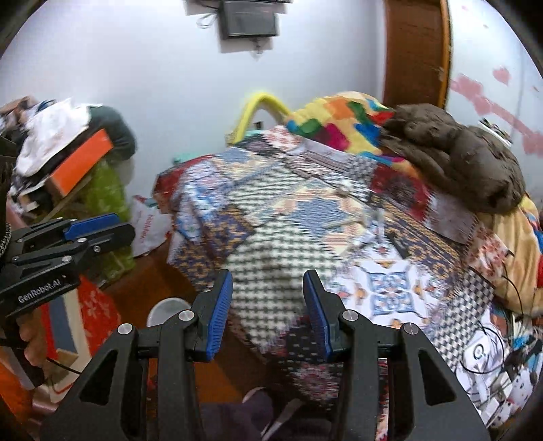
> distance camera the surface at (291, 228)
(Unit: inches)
I'd say 17.6 inches.
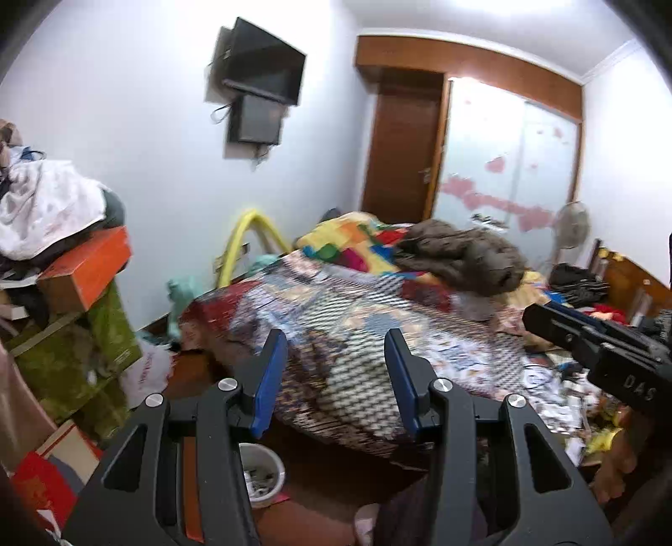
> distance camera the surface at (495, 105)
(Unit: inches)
I'd say 69.3 inches.
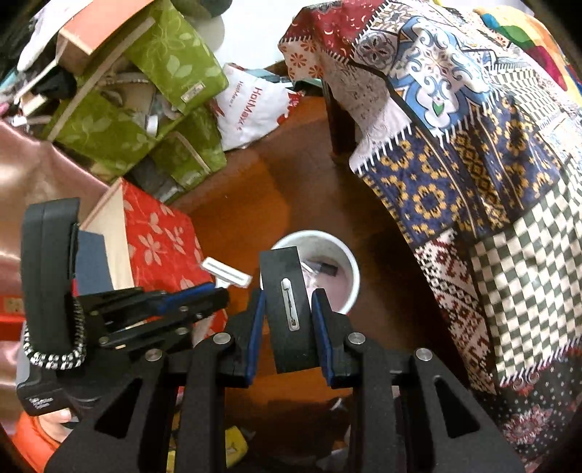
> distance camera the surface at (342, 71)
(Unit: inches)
I'd say 10.3 inches.
